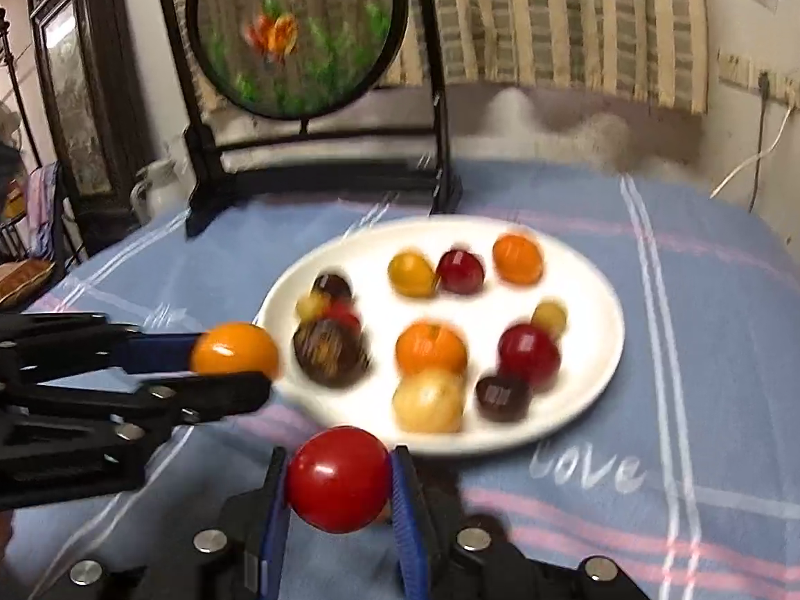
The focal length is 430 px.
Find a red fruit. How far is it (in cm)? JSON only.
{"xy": [339, 476], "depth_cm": 10.8}
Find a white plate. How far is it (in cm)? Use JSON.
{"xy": [593, 339], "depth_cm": 24.9}
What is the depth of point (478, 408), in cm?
22.1
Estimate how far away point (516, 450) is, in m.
0.21
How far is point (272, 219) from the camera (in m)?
0.52
